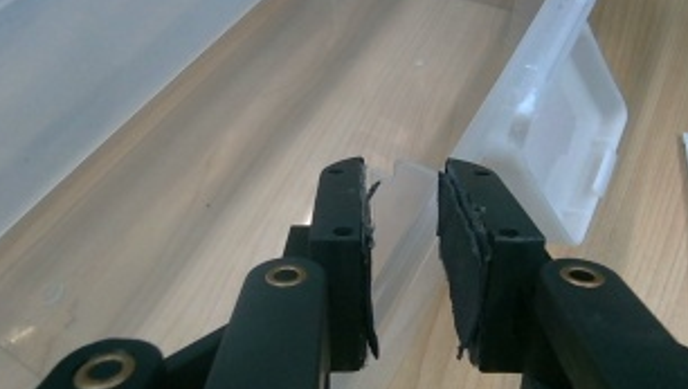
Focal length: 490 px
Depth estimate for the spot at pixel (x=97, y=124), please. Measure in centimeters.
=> 27.8
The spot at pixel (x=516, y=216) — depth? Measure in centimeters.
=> 8.7
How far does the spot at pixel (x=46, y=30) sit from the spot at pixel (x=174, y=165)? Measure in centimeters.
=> 16.6
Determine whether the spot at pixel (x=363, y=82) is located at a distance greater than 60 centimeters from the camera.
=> nope
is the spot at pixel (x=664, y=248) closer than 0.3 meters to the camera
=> yep
